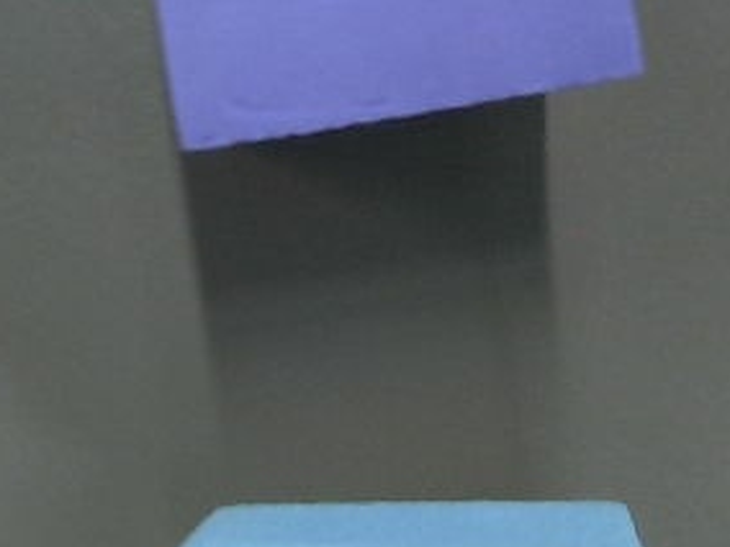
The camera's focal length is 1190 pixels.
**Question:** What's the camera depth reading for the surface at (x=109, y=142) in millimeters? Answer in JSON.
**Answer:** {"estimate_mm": 216}

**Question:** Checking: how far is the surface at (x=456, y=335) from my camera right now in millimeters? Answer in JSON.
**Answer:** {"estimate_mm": 224}

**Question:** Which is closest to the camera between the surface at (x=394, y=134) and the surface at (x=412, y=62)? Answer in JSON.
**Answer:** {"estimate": "surface at (x=412, y=62)"}

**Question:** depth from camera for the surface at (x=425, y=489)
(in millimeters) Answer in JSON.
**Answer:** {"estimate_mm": 228}

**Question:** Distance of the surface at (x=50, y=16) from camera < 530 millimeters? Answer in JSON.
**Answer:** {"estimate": true}

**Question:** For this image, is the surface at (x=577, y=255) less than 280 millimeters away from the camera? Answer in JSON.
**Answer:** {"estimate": true}

